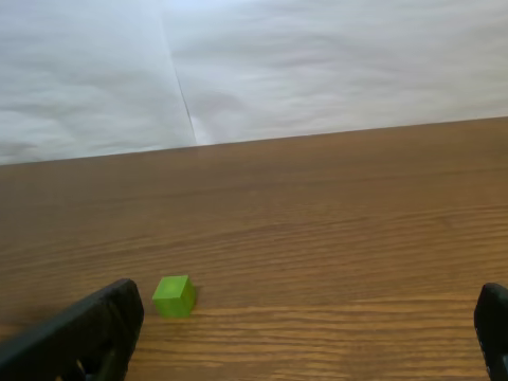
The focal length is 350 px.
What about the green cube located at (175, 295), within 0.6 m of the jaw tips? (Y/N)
Y
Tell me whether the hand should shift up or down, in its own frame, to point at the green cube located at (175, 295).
down
